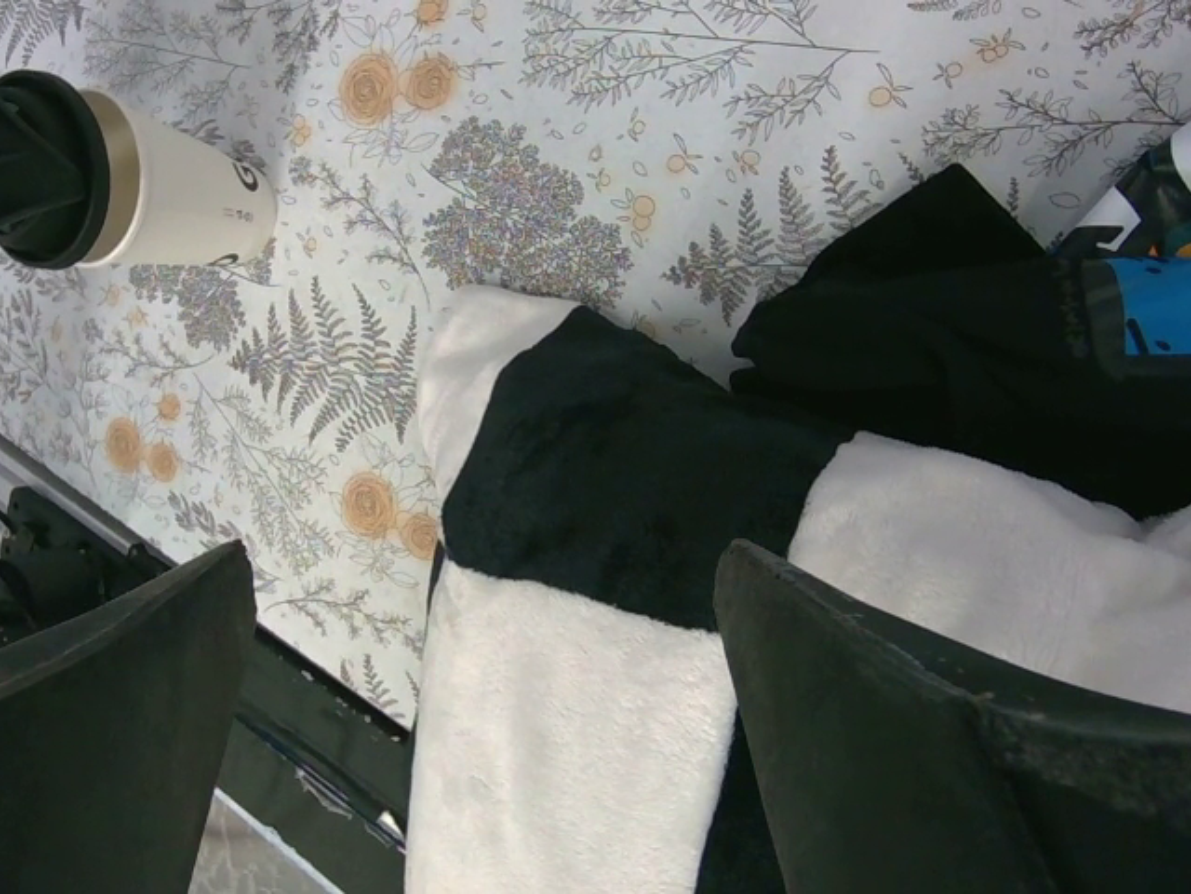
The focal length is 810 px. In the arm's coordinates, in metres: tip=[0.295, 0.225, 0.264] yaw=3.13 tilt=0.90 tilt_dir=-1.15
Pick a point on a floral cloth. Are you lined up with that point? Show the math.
Floral cloth: pixel (615, 153)
Where the gripper would land if it went straight down: (680, 477)
Error right in the picture ≈ -0.065 m
Error up in the picture ≈ 0.144 m
Picture right, in the arm's axes = (cos(yaw), sin(yaw)) = (cos(3.13), sin(3.13)) = (-1.000, 0.012)
Picture up, in the arm's axes = (-sin(yaw), cos(yaw)) = (-0.012, -1.000)
Move = error right * picture right + error up * picture up = -0.065 * (-1.000, 0.012) + 0.144 * (-0.012, -1.000) = (0.063, -0.145) m
New position = tip + move = (0.295, 0.225) + (0.063, -0.145) = (0.358, 0.080) m
Distance to move = sqrt(0.063^2 + (-0.145)^2) = 0.158 m
Lined up (within 0.02 m)? 0.158 >= 0.02, so no
